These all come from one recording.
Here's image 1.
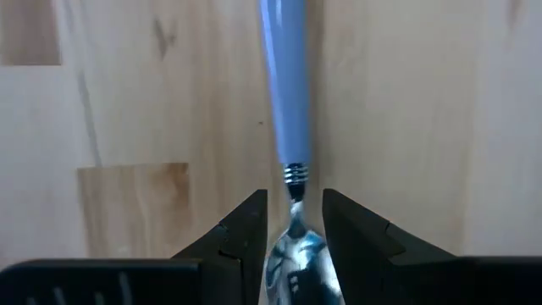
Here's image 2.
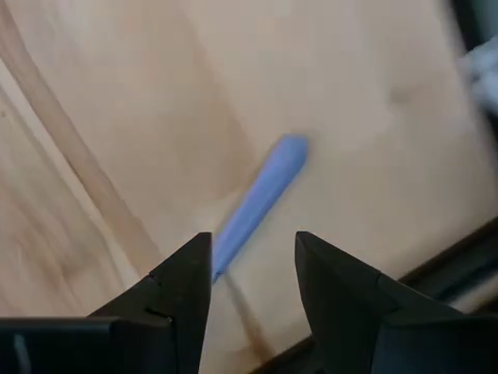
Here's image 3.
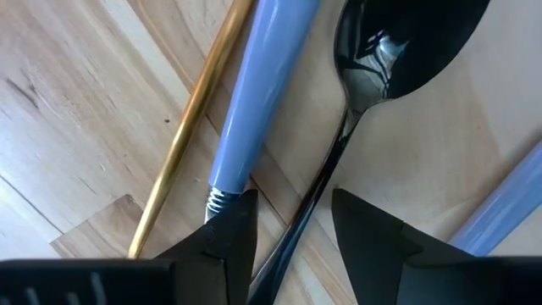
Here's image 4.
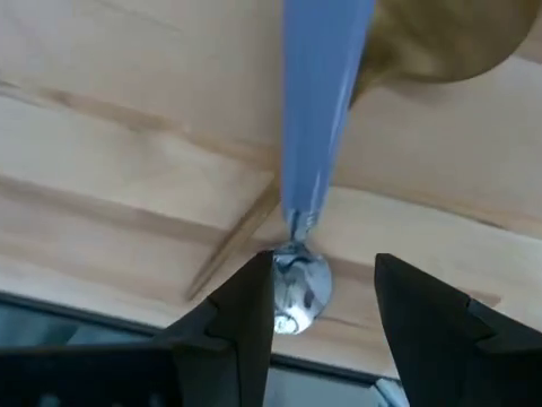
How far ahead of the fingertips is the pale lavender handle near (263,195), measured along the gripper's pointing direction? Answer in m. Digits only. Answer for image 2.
0.090
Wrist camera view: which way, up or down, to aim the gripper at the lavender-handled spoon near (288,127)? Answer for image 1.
up
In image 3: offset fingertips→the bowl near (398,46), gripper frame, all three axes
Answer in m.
right: 0.032, up: 0.058, forward: 0.001
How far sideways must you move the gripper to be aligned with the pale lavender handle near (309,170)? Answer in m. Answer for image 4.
left: 0.008
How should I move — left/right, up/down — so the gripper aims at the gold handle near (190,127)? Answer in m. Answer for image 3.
left: 0.040, up: 0.030
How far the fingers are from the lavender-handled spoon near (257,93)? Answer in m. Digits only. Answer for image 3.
0.045
